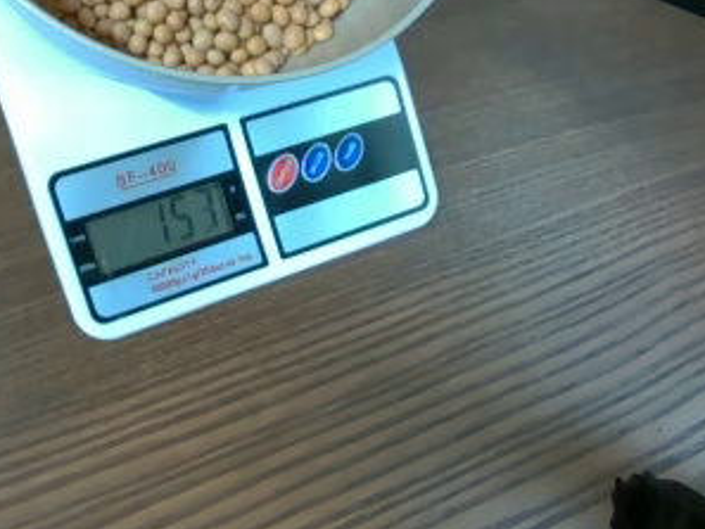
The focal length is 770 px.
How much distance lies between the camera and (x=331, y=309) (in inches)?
12.44

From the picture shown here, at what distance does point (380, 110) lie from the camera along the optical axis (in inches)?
12.13

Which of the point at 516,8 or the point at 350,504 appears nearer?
the point at 350,504

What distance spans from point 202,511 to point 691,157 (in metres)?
0.283

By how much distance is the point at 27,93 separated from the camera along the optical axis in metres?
0.257

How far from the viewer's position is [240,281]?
0.949 feet

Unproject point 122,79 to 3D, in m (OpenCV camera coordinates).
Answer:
(-0.083, -0.066, 0.268)

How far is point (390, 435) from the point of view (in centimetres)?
32.2

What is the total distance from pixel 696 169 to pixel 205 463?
0.895 ft

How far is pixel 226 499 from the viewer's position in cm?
29.6

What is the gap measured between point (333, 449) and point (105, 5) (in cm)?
18.8

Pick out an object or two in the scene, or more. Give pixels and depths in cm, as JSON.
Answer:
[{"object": "grey display", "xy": [157, 226], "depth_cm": 27.7}]

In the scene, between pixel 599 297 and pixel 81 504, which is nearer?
pixel 81 504

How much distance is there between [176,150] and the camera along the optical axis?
276mm

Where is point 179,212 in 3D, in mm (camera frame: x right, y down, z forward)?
(-64, -19, 280)

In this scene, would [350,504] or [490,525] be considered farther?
[490,525]

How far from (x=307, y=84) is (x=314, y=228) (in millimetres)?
56

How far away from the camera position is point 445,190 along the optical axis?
33.9 cm
